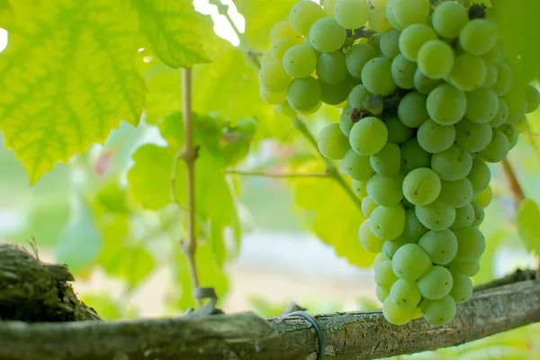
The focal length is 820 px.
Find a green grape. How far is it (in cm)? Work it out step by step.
Position in the image: (446, 104)
Endpoints: (445, 84), (446, 124)
Size in pixels = sqrt((446 - 445)**2 + (124 - 84)**2) = 40 px
Actual size ~ 1.5 cm
Depth = focal length * actual size / size in pixels = 820 * 1.5 / 40 = 30.8 cm
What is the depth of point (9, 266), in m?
0.298
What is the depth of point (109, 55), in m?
0.377
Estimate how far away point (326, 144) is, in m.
0.345
